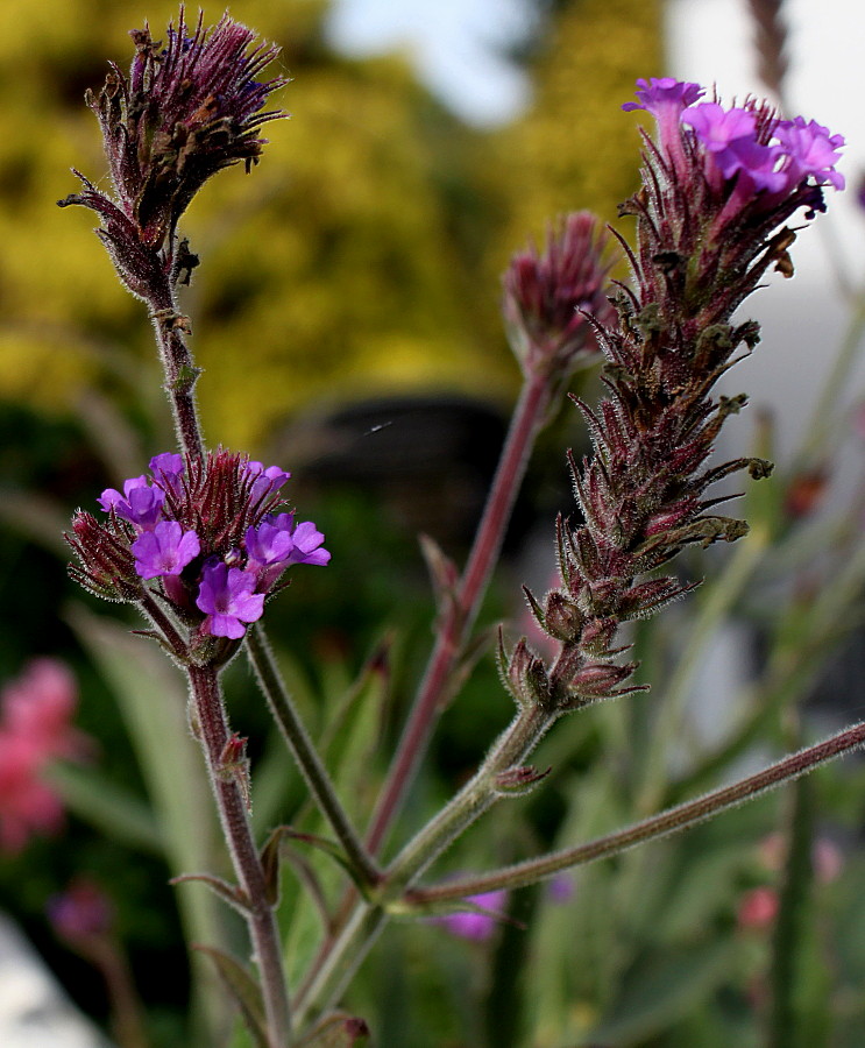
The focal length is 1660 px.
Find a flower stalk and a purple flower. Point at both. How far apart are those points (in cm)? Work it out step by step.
Flower stalk: at (544, 366), depth: about 21.3 cm
Purple flower: at (737, 155), depth: about 15.6 cm
Difference across the image: about 2.0 cm
Depth difference = 21.3 - 15.6 = 5.7 cm
Total distance = sqrt(difference across the image^2 + depth difference^2) = sqrt(2.0^2 + 5.7^2) = 6.0 cm
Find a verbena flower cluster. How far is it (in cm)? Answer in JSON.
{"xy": [672, 372], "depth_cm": 16.1}
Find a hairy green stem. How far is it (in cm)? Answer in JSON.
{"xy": [461, 606], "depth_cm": 20.9}
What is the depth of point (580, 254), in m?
0.214
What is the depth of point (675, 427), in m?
0.162
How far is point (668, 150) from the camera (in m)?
0.163
